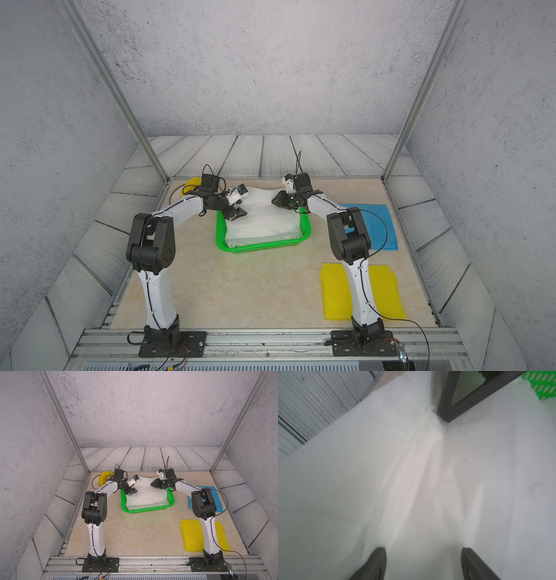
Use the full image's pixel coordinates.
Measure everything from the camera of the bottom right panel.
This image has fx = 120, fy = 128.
what's the in-plane offset to the basket at (554, 384) from the tool tip's line
Needs 18.8 centimetres to the right and 13.0 centimetres up to point at the basket at (554, 384).

Along the line the hand is pointing, how far ahead of the fingertips does the basket at (554, 384) lie?
Looks like 14.6 centimetres.

